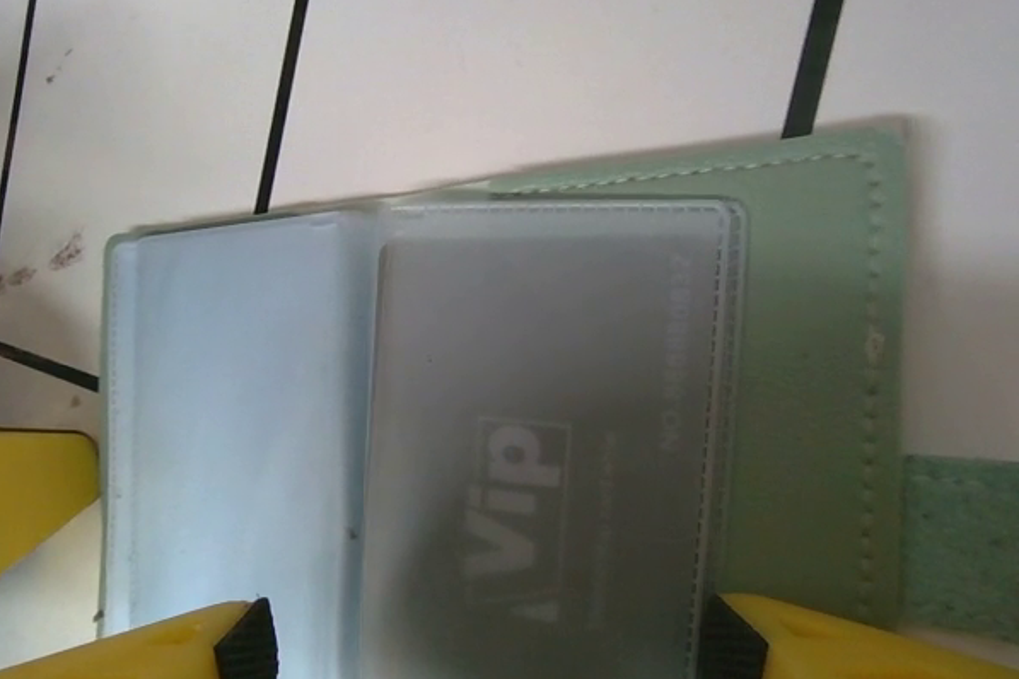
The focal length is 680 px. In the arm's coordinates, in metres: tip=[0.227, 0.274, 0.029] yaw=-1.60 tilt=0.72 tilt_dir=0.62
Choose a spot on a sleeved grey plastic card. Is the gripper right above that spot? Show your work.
Sleeved grey plastic card: at (541, 483)
Going straight down, the gripper lands at: (526, 613)
Error right in the image ≈ 0.003 m
Error up in the image ≈ 0.020 m
Image right, in the arm's axes = (cos(yaw), sin(yaw)) = (cos(-1.60), sin(-1.60)) = (-0.029, -1.000)
Image up, in the arm's axes = (-sin(yaw), cos(yaw)) = (1.000, -0.029)
Move = error right × image right + error up × image up = 0.003 × (-0.029, -1.000) + 0.020 × (1.000, -0.029) = (0.020, -0.004) m
New position = tip + move = (0.227, 0.274) + (0.020, -0.004) = (0.247, 0.270) m
Length of the move = √(0.020² + (-0.004)²) = 0.02040 m
Lined up (within 0.02 m)? 0.02040 ≥ 0.02, so no
